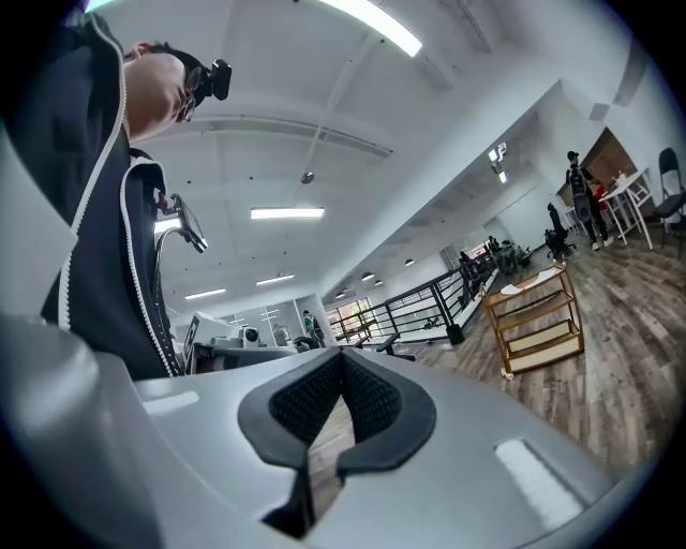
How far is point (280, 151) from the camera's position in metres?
2.148

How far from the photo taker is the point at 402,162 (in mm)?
2546

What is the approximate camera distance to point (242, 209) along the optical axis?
2.901 metres

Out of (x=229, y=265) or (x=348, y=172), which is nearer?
(x=348, y=172)

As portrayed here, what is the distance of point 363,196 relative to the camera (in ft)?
11.564

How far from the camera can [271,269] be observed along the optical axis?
5.735 meters

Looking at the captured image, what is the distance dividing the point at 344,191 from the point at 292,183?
119.3 cm

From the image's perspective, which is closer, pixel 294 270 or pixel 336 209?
pixel 336 209

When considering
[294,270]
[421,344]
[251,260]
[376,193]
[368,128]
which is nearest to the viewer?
[368,128]

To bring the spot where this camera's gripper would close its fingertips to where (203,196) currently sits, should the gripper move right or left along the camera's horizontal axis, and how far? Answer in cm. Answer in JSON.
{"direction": "left", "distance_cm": 252.3}

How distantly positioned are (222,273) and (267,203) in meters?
3.374

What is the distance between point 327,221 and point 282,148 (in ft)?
7.673

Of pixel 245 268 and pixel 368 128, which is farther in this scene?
pixel 245 268

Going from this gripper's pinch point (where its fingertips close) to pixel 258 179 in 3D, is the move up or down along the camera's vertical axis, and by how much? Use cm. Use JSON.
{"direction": "up", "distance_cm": 160.7}

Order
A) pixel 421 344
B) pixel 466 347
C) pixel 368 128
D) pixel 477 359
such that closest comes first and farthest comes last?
pixel 477 359 < pixel 466 347 < pixel 368 128 < pixel 421 344

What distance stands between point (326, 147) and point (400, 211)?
1730 millimetres

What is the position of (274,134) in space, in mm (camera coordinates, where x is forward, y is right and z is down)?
(1861, -1013, -1948)

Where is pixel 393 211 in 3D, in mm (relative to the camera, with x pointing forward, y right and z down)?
(2947, 957, -1076)

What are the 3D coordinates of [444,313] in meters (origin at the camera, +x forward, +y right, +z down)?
(2.459, 1.715, 0.790)

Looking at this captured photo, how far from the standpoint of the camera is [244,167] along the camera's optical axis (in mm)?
2142

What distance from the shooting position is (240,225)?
327.4 centimetres

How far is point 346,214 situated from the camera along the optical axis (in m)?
4.190

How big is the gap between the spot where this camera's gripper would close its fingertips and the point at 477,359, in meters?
2.149

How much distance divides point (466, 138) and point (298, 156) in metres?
2.581

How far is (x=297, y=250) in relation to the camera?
5.172 meters

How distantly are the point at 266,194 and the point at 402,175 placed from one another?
2597 millimetres

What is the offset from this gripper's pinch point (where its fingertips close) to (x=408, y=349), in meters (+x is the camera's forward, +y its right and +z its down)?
(2.678, 1.246, 1.508)
